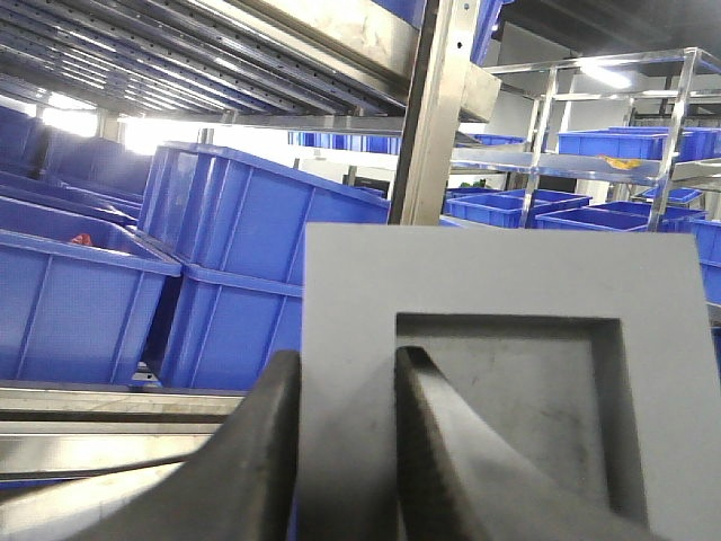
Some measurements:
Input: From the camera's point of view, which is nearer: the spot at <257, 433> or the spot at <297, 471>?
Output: the spot at <257, 433>
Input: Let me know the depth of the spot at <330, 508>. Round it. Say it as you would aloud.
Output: eleven centimetres
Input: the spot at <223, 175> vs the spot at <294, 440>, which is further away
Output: the spot at <223, 175>
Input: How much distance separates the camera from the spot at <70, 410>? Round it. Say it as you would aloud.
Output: sixty-two centimetres
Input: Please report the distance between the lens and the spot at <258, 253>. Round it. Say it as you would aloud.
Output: seventy-seven centimetres
